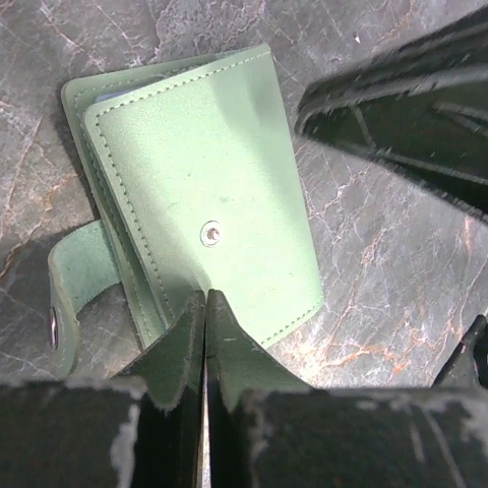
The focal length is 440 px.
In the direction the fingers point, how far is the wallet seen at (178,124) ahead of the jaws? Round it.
Roughly 0.03 m.
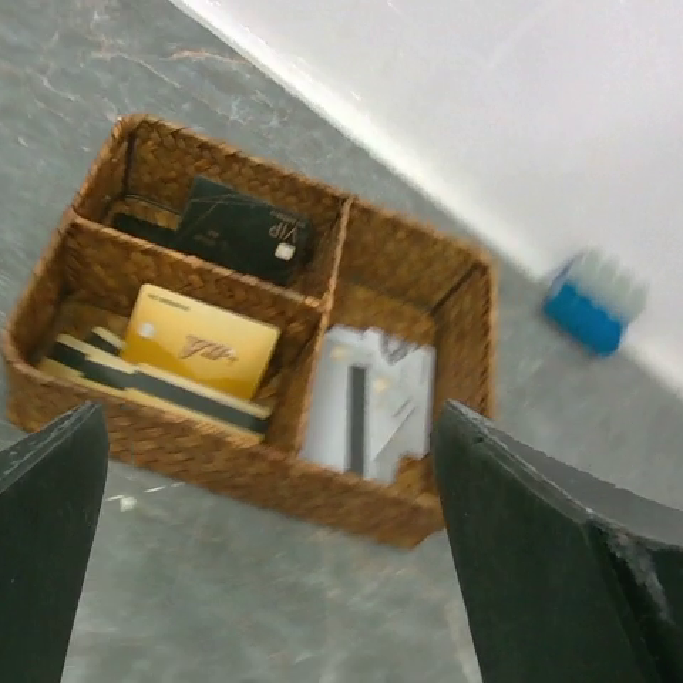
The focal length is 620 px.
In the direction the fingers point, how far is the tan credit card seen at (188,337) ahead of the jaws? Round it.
Roughly 0.15 m.
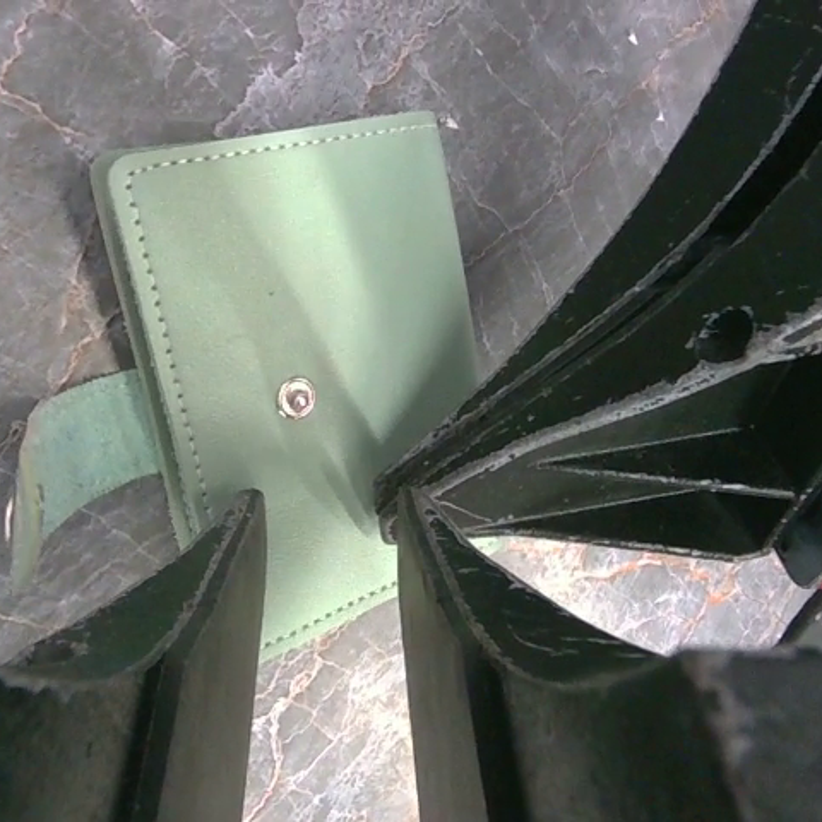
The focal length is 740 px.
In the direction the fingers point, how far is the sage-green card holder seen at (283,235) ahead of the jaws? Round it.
Roughly 0.04 m.
